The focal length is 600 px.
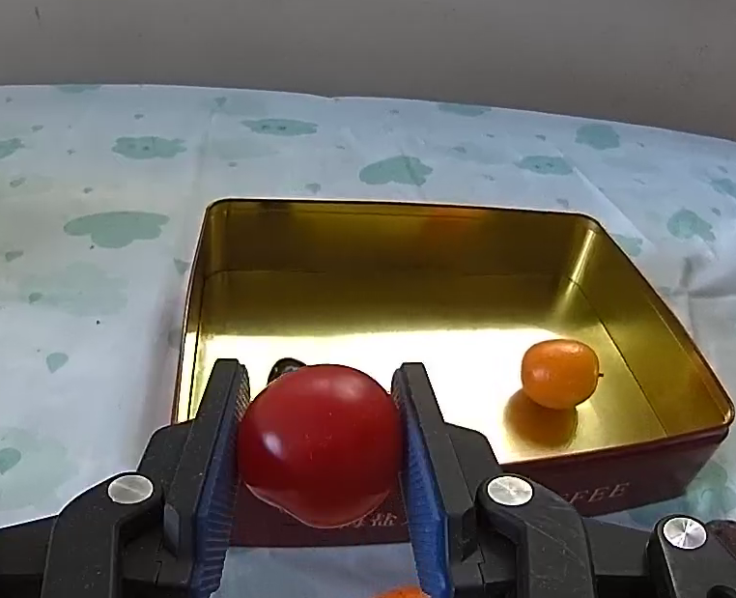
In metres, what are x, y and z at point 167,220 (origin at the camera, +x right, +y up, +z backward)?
(-0.133, 0.051, -0.377)

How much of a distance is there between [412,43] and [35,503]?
64.8cm

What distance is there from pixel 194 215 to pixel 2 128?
24.9 centimetres

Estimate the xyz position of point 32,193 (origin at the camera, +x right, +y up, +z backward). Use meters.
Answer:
(-0.246, 0.072, -0.381)

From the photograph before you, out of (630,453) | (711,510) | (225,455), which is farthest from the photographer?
(711,510)

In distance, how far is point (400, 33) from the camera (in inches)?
26.42

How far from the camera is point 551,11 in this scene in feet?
2.183

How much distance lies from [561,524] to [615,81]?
2.596ft

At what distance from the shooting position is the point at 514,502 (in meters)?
0.083

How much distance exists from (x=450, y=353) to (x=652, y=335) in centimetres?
11.1

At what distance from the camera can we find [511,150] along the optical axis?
546 mm

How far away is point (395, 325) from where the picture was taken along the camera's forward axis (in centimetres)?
32.7

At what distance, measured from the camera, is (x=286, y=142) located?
1.624 feet

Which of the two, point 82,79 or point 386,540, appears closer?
point 386,540

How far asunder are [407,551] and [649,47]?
74.9 cm

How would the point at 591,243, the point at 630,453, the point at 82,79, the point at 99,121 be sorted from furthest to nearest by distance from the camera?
the point at 82,79, the point at 99,121, the point at 591,243, the point at 630,453

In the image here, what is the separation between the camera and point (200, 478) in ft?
0.280

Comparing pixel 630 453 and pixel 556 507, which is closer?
pixel 556 507

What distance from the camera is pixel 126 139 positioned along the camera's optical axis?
0.467 m

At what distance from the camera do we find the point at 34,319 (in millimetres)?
286

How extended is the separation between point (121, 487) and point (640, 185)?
556 mm

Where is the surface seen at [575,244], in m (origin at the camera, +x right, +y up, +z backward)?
(0.133, 0.032, -0.363)

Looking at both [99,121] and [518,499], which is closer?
[518,499]
